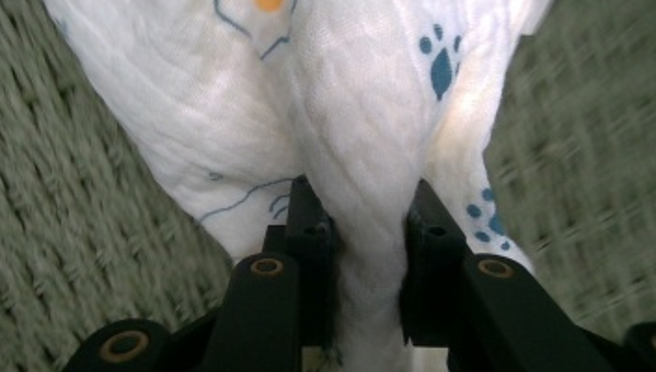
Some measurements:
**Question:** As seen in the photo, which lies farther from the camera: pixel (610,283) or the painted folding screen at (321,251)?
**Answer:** Not in this picture.

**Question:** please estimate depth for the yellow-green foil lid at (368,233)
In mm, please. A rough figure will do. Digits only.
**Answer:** Not in the image.

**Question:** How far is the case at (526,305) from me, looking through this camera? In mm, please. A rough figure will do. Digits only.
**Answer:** Not in the image.

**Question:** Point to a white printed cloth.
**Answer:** (337,77)

